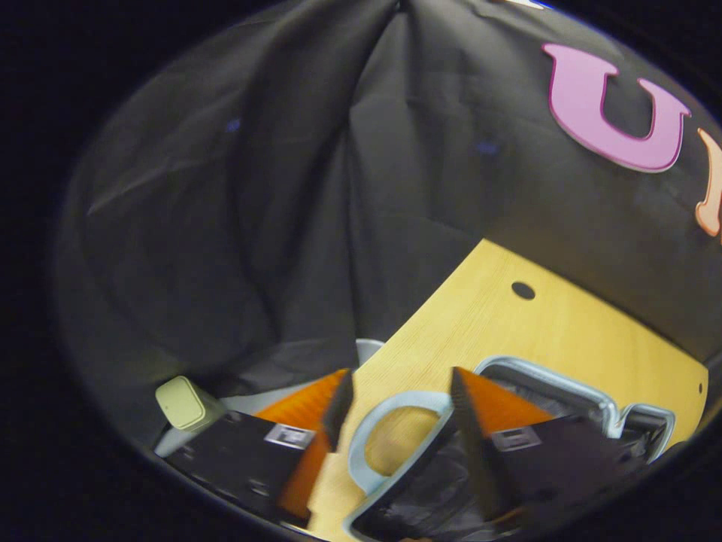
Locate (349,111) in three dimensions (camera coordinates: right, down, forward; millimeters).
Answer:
(-49, -418, 444)

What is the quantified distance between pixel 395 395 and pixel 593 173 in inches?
20.62

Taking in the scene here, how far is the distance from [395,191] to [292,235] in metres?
0.273

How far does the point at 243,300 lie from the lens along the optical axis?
0.555 meters

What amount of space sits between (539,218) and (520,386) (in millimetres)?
396

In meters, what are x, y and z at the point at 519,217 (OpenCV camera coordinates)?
(0.337, -0.138, 0.428)

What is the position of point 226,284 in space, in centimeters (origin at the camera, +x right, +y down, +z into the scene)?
(-31.4, 3.2, 49.7)

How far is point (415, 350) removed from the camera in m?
0.289

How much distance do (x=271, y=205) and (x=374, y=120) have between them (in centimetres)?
31.3

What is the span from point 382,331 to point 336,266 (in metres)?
0.391

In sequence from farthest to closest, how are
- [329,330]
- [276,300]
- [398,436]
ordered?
1. [329,330]
2. [276,300]
3. [398,436]

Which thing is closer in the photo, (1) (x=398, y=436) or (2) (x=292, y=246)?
(1) (x=398, y=436)

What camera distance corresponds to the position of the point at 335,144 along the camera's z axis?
0.476 m

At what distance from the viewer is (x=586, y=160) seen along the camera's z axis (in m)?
0.245

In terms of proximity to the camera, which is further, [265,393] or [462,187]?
[265,393]

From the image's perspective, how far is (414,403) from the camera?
203 millimetres

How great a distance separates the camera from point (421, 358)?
27.8 cm

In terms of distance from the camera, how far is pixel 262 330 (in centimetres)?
63.6

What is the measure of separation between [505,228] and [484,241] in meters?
0.065

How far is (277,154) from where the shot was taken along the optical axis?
0.419 meters

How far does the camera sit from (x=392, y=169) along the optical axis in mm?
520

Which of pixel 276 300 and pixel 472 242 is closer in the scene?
pixel 472 242

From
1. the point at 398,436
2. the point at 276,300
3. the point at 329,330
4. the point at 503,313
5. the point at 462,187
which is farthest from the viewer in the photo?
the point at 329,330
